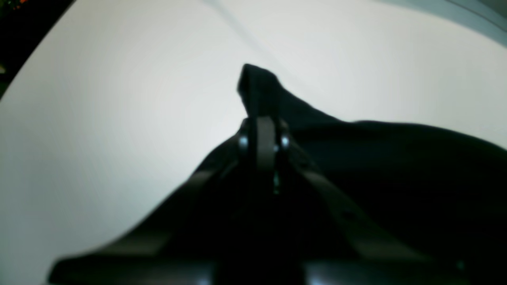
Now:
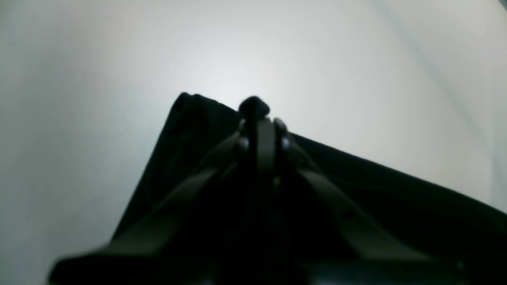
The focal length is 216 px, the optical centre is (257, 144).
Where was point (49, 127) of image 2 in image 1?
out of view
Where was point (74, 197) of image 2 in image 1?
out of view
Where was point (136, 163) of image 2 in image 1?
out of view
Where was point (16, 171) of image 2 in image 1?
out of view
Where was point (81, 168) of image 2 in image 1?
out of view
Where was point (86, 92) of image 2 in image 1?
hidden
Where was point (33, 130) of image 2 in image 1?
out of view
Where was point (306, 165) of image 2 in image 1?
on the gripper
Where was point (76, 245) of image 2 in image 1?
out of view
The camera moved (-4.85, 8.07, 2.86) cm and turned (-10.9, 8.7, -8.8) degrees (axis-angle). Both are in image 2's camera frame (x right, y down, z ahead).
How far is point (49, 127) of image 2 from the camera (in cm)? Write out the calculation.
Match in image 1: out of view, so can't triangulate
Depth by eye ≈ 13.3 cm
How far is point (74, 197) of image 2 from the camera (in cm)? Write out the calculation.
Match in image 1: out of view, so can't triangulate
Depth by eye ≈ 12.7 cm
